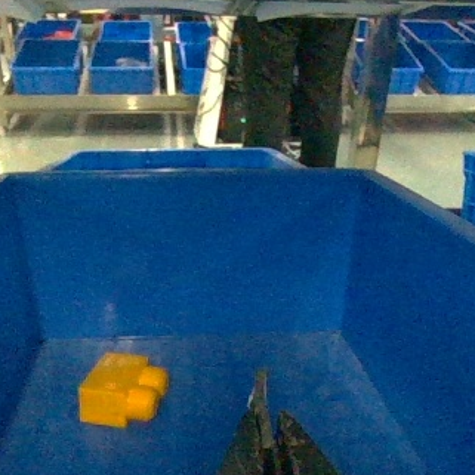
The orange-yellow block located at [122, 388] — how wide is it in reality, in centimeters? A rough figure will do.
6
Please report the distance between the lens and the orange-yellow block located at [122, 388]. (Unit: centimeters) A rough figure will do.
46
